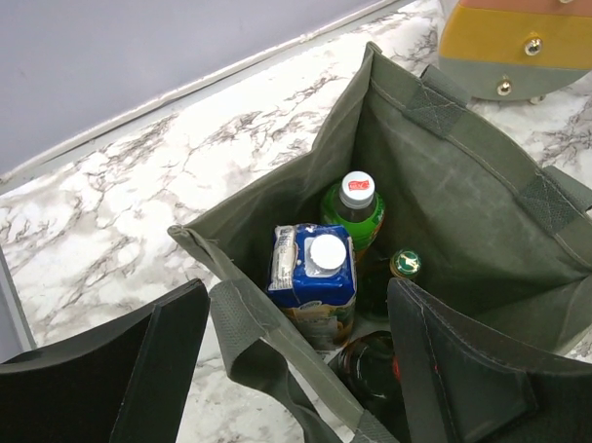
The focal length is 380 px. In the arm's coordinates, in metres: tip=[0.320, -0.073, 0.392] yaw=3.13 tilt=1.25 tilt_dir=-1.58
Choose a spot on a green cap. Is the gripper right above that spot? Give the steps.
Green cap: at (406, 263)
Where the gripper would land: (304, 333)
Gap right in the image ~ 0.092 m
Gap up in the image ~ 0.069 m
Image right, in the arm's axes = (cos(yaw), sin(yaw)) = (cos(3.13), sin(3.13)) = (-1.000, 0.012)
Image up, in the arm's axes = (-sin(yaw), cos(yaw)) = (-0.012, -1.000)
Move = gap right * image right + gap up * image up = 0.092 * (-1.000, 0.012) + 0.069 * (-0.012, -1.000) = (-0.093, -0.068) m
Target = tip + move = (0.320, -0.073) + (-0.093, -0.068) = (0.227, -0.141) m
Length of the move = sqrt((-0.093)**2 + (-0.068)**2) = 0.115 m
Lined up (within 0.02 m)? 0.115 >= 0.02, so no
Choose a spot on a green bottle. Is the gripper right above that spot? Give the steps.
Green bottle: at (352, 204)
Where the gripper would land: (304, 333)
Gap right in the image ~ 0.043 m
Gap up in the image ~ 0.118 m
Image right, in the arm's axes = (cos(yaw), sin(yaw)) = (cos(3.13), sin(3.13)) = (-1.000, 0.012)
Image up, in the arm's axes = (-sin(yaw), cos(yaw)) = (-0.012, -1.000)
Move = gap right * image right + gap up * image up = 0.043 * (-1.000, 0.012) + 0.118 * (-0.012, -1.000) = (-0.044, -0.117) m
Target = tip + move = (0.320, -0.073) + (-0.044, -0.117) = (0.276, -0.190) m
Length of the move = sqrt((-0.044)**2 + (-0.117)**2) = 0.125 m
Lined up (within 0.02 m)? 0.125 >= 0.02, so no
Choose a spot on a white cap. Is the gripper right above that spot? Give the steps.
White cap: at (358, 185)
Where the gripper would land: (304, 333)
Gap right in the image ~ 0.047 m
Gap up in the image ~ 0.131 m
Image right, in the arm's axes = (cos(yaw), sin(yaw)) = (cos(3.13), sin(3.13)) = (-1.000, 0.012)
Image up, in the arm's axes = (-sin(yaw), cos(yaw)) = (-0.012, -1.000)
Move = gap right * image right + gap up * image up = 0.047 * (-1.000, 0.012) + 0.131 * (-0.012, -1.000) = (-0.049, -0.130) m
Target = tip + move = (0.320, -0.073) + (-0.049, -0.130) = (0.271, -0.203) m
Length of the move = sqrt((-0.049)**2 + (-0.130)**2) = 0.139 m
Lined up (within 0.02 m)? 0.139 >= 0.02, so no
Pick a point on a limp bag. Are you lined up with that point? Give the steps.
Limp bag: at (517, 258)
Where the gripper would land: (304, 333)
Gap right in the image ~ 0.172 m
Gap up in the image ~ 0.060 m
Image right, in the arm's axes = (cos(yaw), sin(yaw)) = (cos(3.13), sin(3.13)) = (-1.000, 0.012)
Image up, in the arm's axes = (-sin(yaw), cos(yaw)) = (-0.012, -1.000)
Move = gap right * image right + gap up * image up = 0.172 * (-1.000, 0.012) + 0.060 * (-0.012, -1.000) = (-0.173, -0.058) m
Target = tip + move = (0.320, -0.073) + (-0.173, -0.058) = (0.147, -0.131) m
Length of the move = sqrt((-0.173)**2 + (-0.058)**2) = 0.182 m
Lined up (within 0.02 m)? 0.182 >= 0.02, so no
